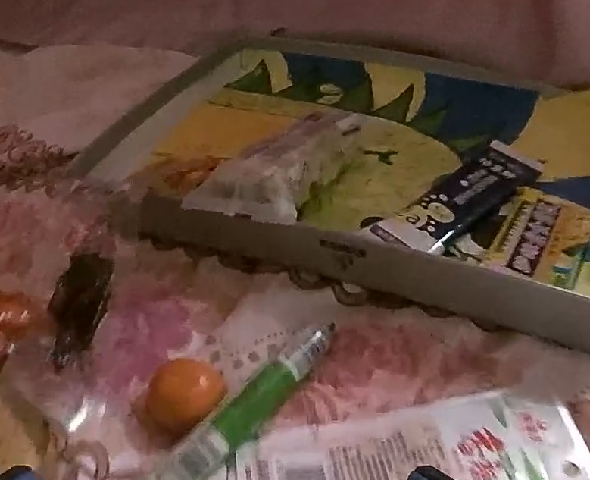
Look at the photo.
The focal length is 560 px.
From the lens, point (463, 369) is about 25.7 cm away.
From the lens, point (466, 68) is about 45.2 cm away.
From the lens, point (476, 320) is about 27.3 cm away.
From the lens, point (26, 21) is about 69.8 cm away.
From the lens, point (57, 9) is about 68.4 cm away.
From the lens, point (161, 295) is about 30.1 cm away.
